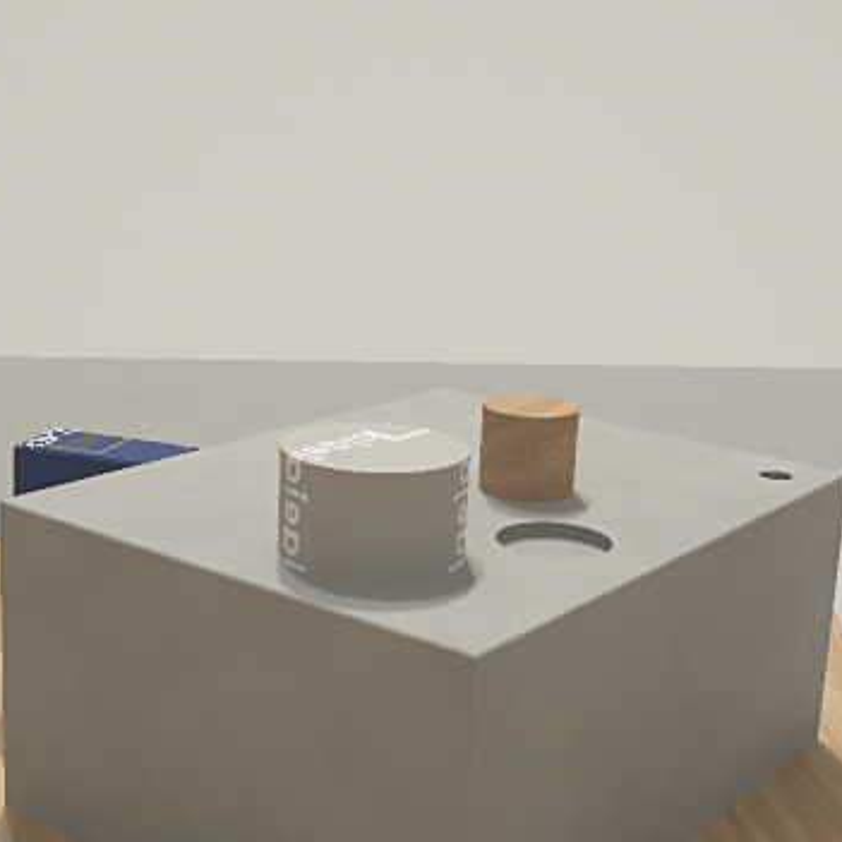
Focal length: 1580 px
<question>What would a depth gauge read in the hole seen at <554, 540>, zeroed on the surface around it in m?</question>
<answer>0.004 metres</answer>
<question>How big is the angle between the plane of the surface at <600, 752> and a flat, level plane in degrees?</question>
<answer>90 degrees</answer>
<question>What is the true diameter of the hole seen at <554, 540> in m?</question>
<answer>0.025 metres</answer>
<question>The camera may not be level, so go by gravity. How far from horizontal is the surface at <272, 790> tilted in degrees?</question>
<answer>90 degrees</answer>
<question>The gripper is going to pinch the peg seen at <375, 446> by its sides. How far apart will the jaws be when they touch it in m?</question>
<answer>0.038 metres</answer>
